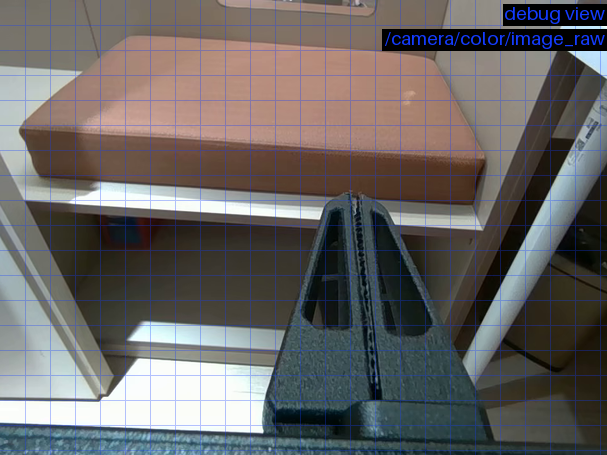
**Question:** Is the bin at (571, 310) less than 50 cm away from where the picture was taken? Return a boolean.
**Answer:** False

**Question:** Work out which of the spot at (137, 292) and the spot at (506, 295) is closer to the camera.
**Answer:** The spot at (506, 295)

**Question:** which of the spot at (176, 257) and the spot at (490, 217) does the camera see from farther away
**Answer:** The spot at (176, 257)

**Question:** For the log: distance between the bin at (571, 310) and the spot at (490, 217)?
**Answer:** 38.4 cm

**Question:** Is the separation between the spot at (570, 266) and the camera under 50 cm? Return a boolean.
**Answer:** False

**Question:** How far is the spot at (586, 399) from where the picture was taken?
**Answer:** 84.9 cm

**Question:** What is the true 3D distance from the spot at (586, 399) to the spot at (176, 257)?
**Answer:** 98.2 cm

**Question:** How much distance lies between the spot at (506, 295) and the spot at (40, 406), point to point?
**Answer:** 87.7 cm

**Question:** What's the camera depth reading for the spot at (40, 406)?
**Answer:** 80.2 cm

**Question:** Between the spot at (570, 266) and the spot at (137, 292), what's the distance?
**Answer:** 90.7 cm

